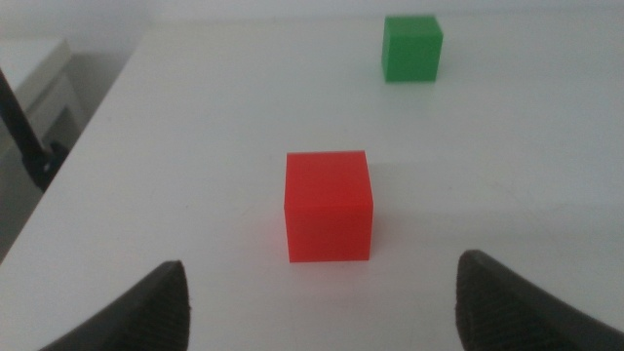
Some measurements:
Operator question: how far should I jog the arm left/right and up/down to center on the green cube at (411, 48)? Roughly is fine. -> Right 94 mm, then up 27 mm
What is the forward (approach-axis) distance from the jaw tips to the green cube at (411, 48)? Roughly is fine. -> 344 mm
